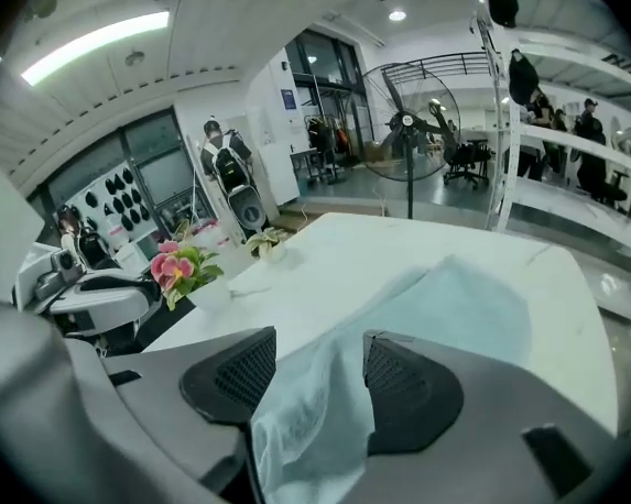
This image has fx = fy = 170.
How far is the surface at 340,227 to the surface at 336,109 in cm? 523.9 centimetres
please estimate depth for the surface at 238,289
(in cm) 33.3 centimetres
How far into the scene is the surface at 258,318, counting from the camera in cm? 25.7 centimetres
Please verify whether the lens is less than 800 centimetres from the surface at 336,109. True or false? true
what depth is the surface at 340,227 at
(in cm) 46.0 centimetres
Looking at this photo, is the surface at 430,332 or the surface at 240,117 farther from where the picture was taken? the surface at 240,117
